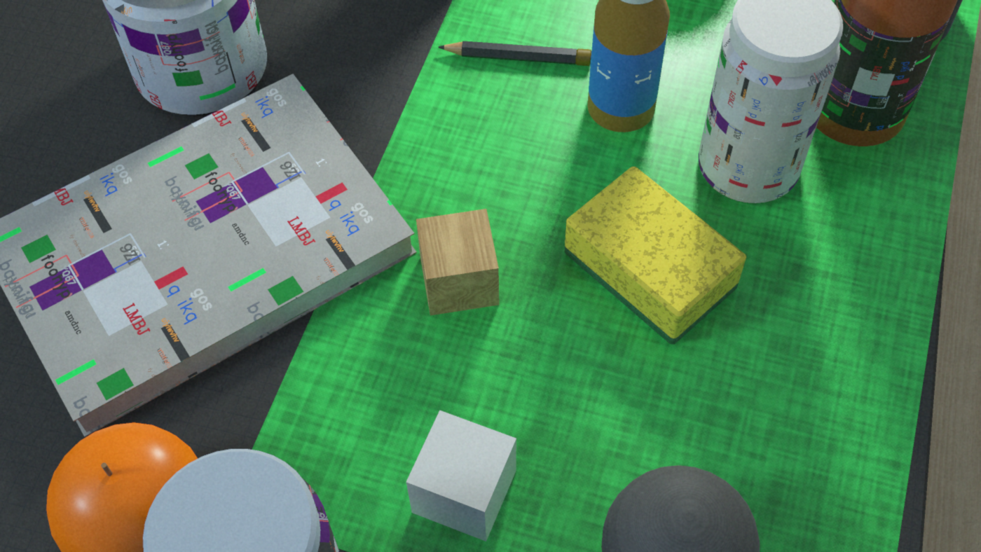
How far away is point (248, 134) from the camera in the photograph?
747mm

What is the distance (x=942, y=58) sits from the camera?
0.797m

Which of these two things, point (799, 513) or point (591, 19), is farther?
point (591, 19)

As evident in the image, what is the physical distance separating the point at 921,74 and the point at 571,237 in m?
0.221

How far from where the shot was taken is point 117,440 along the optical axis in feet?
1.950

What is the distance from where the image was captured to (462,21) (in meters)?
0.819

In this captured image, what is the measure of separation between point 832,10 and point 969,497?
1.005 m

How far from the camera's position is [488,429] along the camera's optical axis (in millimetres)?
623

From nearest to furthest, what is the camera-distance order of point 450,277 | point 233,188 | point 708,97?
point 450,277, point 233,188, point 708,97

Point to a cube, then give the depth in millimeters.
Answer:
(462, 475), 610 millimeters

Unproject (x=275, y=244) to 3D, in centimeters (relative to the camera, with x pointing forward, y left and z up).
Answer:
(70.6, 12.1, 1.8)

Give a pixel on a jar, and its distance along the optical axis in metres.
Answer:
(768, 95), 0.653 metres

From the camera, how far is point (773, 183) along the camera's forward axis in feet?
2.359

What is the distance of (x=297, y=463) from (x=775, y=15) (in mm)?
340

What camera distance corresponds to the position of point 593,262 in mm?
702

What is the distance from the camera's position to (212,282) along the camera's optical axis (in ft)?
2.275

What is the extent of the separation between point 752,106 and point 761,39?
1.59 inches

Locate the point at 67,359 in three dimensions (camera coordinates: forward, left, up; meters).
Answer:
(0.670, 0.225, -0.045)

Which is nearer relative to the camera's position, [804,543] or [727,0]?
[804,543]
